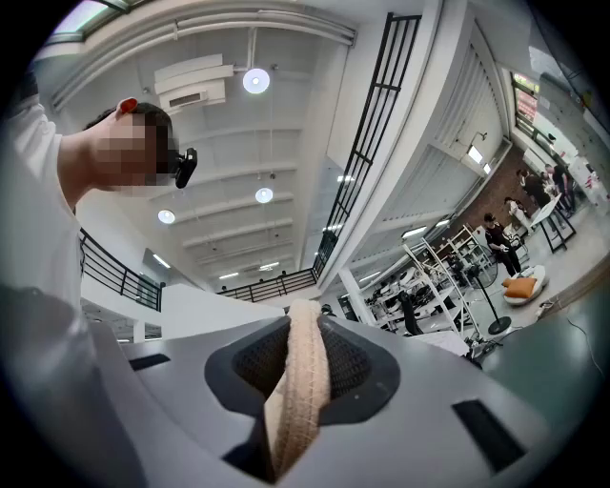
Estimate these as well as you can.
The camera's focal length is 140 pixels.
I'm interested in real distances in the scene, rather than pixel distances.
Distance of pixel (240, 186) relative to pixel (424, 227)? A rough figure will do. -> 6.4 m
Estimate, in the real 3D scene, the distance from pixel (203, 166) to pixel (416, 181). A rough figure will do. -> 5.8 m
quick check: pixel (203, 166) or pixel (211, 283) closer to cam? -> pixel (203, 166)
